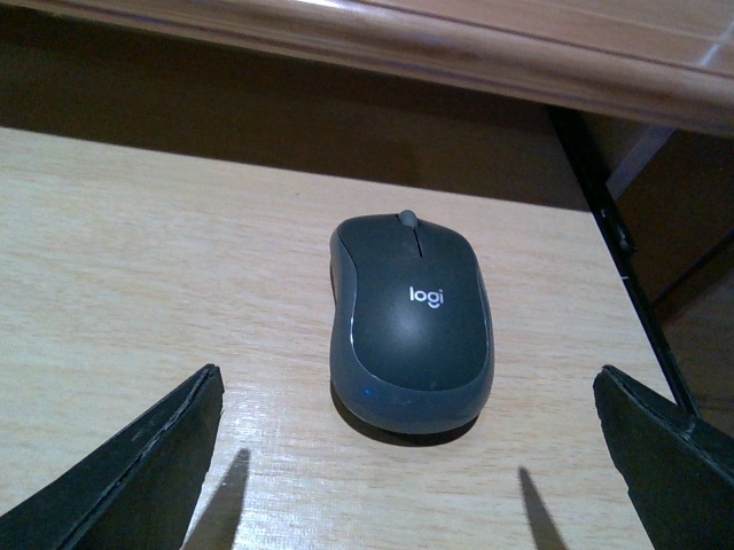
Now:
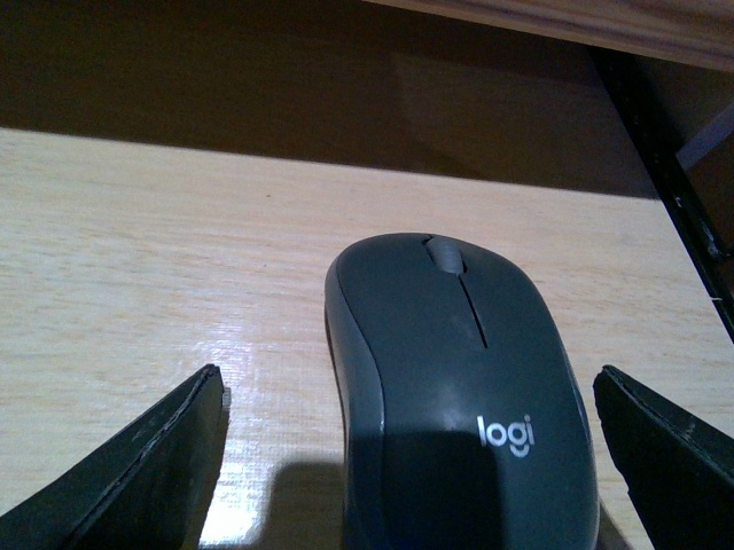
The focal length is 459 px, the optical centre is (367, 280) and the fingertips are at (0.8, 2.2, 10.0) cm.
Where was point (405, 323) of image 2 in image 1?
[374, 249]
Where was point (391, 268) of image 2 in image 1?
[370, 224]
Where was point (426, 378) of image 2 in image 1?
[381, 273]
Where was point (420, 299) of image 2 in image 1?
[385, 238]
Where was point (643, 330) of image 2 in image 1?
[563, 293]
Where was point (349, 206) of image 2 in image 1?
[352, 203]
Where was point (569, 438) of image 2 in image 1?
[469, 307]
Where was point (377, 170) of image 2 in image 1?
[375, 182]
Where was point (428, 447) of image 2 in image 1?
[380, 303]
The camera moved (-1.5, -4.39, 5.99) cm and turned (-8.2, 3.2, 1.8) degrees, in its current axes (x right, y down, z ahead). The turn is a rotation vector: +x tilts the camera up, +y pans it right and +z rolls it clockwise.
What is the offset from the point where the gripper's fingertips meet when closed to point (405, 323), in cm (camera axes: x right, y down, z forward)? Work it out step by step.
Match in image 1: (374, 249)
Lens distortion: small
Corrected for the turn = (374, 249) rotated by (8.2, -3.2, -1.8) degrees = (346, 182)
Parallax in y = 182 - 323 = -141 px
Pixels from centre = 182 - 280 = -98 px
Depth = (focal length * move down - pixels from centre * move ahead) / parallax = (459 * (-4.39) - (-98) * 5.99) / (-141) = (-2015.01 - (-587.02)) / (-141) = -1427.99 / (-141) = 10.1 cm
Right of the camera = (x - centre x) * depth / focal length = (405 - 367) * 10.1 / 459 = 0.8 cm
Down from the camera = (y - centre y) * depth / focal length = (323 - 280) * 10.1 / 459 = 0.9 cm
From the fingertips = (right, down, depth) - fingertips = (0.8, 0.9, 10.1) - (0.8, 2.2, 10.0) = (0.0, -1.3, 0.1) cm
Between the fingers? maybe
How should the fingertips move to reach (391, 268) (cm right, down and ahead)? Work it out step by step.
Match in image 1: (370, 224)
Lens distortion: small
Corrected for the turn = (370, 224) rotated by (8.2, -3.2, -1.8) degrees = (341, 156)
Parallax in y = 156 - 268 = -112 px
Pixels from centre = 156 - 280 = -124 px
Depth = (focal length * move down - pixels from centre * move ahead) / parallax = (459 * (-4.39) - (-124) * 5.99) / (-112) = (-2015.01 - (-742.76)) / (-112) = -1272.25 / (-112) = 11.4 cm
Right of the camera = (x - centre x) * depth / focal length = (391 - 367) * 11.4 / 459 = 0.6 cm
Down from the camera = (y - centre y) * depth / focal length = (268 - 280) * 11.4 / 459 = -0.3 cm
From the fingertips = (right, down, depth) - fingertips = (0.6, -0.3, 11.4) - (0.8, 2.2, 10.0) = (-0.2, -2.5, 1.4) cm
Between the fingers? no
